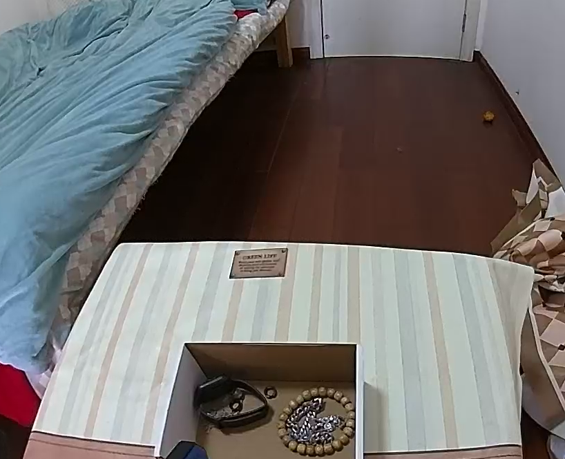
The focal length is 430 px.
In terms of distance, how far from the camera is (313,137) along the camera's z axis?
1679 millimetres

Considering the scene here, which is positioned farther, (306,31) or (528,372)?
(306,31)

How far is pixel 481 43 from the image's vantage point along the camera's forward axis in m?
2.115

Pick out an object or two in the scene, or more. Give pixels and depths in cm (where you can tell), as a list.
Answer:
- small brown label (259,263): 56.8 cm
- blue duvet (9,166)
- wooden bead bracelet (318,418)
- small ring (271,392)

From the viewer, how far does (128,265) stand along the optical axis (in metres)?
0.616

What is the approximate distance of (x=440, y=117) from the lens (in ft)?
5.624

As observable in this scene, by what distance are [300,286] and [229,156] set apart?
3.975 ft

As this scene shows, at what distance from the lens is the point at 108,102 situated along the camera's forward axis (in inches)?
32.14

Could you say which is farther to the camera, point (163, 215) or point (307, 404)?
point (163, 215)

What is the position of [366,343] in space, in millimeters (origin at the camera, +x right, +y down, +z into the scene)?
(91, 124, 449)

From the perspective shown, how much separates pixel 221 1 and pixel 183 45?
541mm

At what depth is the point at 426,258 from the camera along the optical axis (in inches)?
20.75

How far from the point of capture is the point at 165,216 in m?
1.447

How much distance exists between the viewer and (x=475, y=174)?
1.383 meters

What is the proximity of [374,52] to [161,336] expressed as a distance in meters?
2.252

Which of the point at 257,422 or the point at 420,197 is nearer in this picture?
the point at 257,422

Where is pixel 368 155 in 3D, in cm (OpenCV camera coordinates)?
(30.3, -27.7, 153.4)

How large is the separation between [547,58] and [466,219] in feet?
2.313
